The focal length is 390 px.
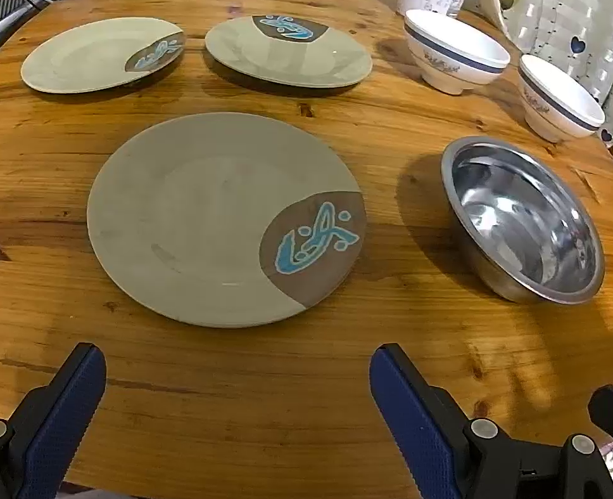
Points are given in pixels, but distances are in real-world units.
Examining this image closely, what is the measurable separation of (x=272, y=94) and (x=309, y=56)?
0.247 feet

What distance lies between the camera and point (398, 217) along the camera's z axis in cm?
23.5

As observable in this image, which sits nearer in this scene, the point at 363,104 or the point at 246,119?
the point at 246,119

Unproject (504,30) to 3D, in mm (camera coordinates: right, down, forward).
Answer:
(415, -420, 611)

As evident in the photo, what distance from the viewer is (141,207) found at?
0.636 ft

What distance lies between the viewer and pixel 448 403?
0.09 meters

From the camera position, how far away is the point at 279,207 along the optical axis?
0.22 metres

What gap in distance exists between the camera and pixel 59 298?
0.529ft

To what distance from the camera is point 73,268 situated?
0.565ft

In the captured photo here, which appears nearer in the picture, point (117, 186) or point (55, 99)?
point (117, 186)

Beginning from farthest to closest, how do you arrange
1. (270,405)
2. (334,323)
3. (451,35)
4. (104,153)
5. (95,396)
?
(451,35)
(104,153)
(334,323)
(270,405)
(95,396)

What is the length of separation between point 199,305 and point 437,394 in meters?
0.11

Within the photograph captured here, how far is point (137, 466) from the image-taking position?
12.8 centimetres

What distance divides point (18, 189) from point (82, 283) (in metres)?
0.09

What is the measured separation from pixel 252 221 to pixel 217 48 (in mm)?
184

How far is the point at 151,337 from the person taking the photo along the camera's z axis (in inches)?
6.39

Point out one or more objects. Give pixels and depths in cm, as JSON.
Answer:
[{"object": "large plate", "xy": [225, 216], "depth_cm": 20.5}]

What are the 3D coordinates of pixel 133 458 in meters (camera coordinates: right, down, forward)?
(-0.066, 0.086, 0.130)
